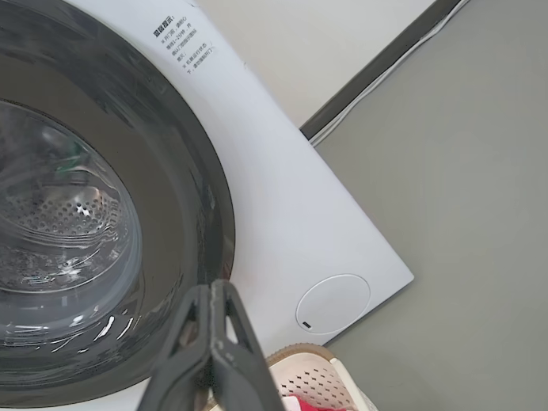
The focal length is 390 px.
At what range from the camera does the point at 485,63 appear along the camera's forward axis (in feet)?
2.47

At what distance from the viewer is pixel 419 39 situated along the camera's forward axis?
2.855ft

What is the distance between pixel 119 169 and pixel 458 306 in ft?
1.48

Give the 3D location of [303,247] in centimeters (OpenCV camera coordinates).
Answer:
(3.6, 5.3, 50.0)

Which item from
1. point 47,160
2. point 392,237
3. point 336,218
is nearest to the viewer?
point 47,160

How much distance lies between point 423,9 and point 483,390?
703mm

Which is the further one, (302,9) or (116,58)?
(302,9)

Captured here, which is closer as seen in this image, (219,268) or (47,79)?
(47,79)

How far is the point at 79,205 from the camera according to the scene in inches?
16.71

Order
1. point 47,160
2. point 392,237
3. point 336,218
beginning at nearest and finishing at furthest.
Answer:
1. point 47,160
2. point 336,218
3. point 392,237

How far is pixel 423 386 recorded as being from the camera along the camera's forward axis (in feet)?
1.65

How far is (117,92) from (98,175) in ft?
0.44

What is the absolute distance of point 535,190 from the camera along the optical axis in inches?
22.30

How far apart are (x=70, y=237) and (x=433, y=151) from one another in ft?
1.93

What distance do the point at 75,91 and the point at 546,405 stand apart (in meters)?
0.54

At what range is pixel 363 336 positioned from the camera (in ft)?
1.93

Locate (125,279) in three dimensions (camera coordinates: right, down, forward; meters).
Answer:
(-0.176, 0.089, 0.442)

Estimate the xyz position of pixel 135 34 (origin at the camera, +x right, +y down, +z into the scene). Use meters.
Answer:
(-0.121, -0.150, 0.333)

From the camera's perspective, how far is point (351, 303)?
1.892 ft

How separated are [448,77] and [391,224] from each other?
31.8 cm

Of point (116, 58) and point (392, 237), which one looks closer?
point (116, 58)

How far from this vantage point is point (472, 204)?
0.61m

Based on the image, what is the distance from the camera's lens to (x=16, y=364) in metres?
0.44
